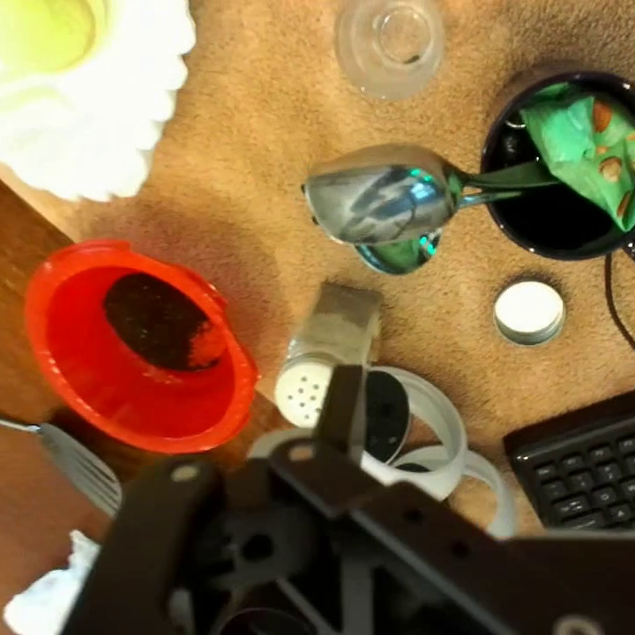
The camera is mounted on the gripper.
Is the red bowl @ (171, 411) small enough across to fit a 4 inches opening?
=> No.
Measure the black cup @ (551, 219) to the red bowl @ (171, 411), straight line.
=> About 11.1 inches.
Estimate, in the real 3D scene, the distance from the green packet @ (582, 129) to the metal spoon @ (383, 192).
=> About 3.6 inches.
